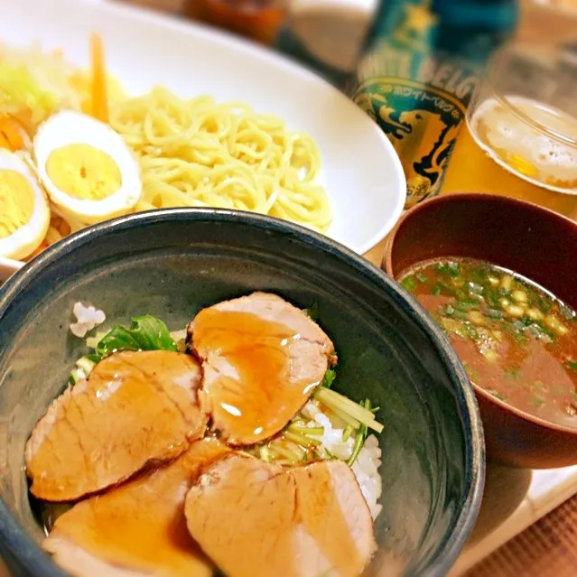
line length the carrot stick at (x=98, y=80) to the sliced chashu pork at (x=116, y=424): 22.2 cm
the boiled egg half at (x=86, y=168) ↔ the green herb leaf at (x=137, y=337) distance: 11.1 cm
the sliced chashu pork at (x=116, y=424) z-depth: 34.2 cm
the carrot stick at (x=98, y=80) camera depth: 50.1 cm
